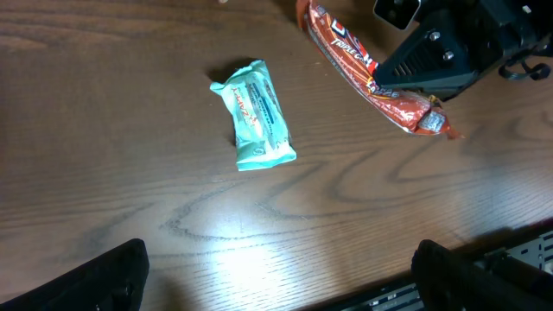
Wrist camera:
- Along the approach axis only, how far from the fingertips to the teal packet located at [246, 92]? Round it. Tell me briefly.
- 9in along the approach axis.
- Which side would I find the teal packet located at [246, 92] on relative to my fingers, left or right? Tell me briefly.
- Left.
